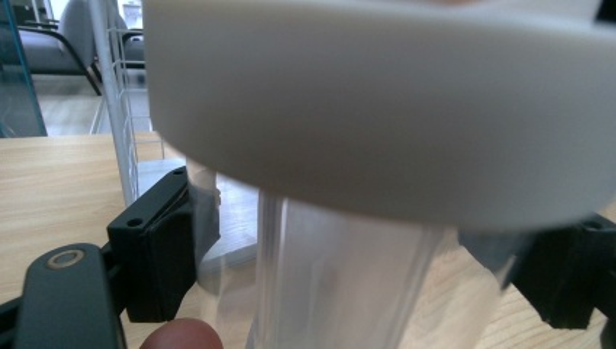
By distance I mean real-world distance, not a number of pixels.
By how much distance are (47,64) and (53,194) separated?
3.152m

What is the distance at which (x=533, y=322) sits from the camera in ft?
0.689

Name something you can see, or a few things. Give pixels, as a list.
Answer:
- basket [119, 109]
- lid [378, 102]

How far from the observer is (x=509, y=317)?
211mm

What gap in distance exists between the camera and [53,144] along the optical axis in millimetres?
366

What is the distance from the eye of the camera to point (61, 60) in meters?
2.621

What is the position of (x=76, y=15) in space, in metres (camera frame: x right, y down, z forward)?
(-1.938, -1.333, 2.614)

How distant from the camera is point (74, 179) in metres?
0.306

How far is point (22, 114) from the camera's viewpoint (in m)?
1.391

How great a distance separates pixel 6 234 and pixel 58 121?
2516mm

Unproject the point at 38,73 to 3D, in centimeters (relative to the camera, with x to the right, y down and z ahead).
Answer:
(-225.3, -84.7, 261.4)

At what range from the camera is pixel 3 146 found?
35.1cm

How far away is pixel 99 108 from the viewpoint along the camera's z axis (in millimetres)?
2533
